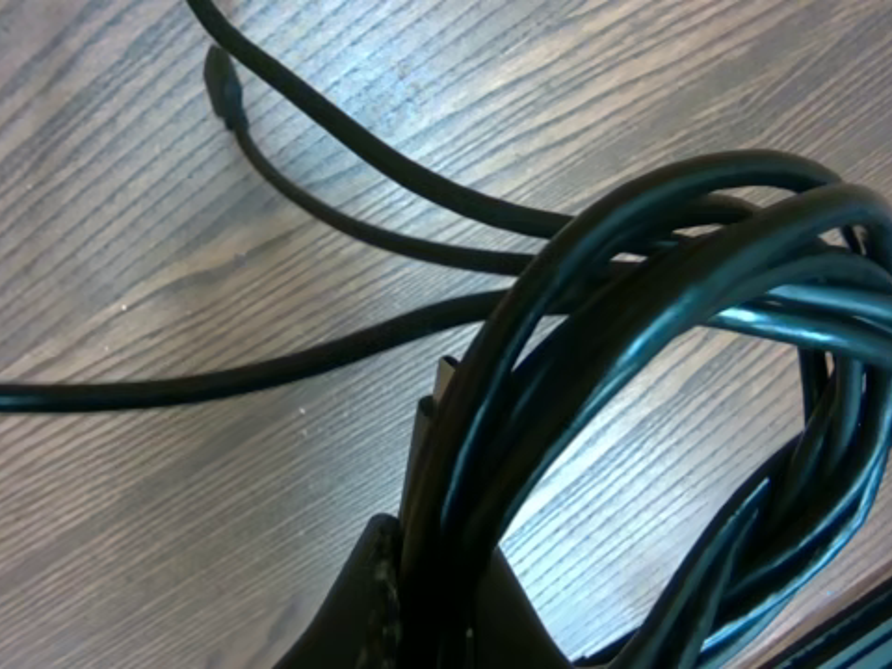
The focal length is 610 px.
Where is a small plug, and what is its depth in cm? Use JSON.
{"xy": [223, 84], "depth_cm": 24.4}
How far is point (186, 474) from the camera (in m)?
0.275
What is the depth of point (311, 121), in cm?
25.3
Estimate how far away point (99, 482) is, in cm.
27.0
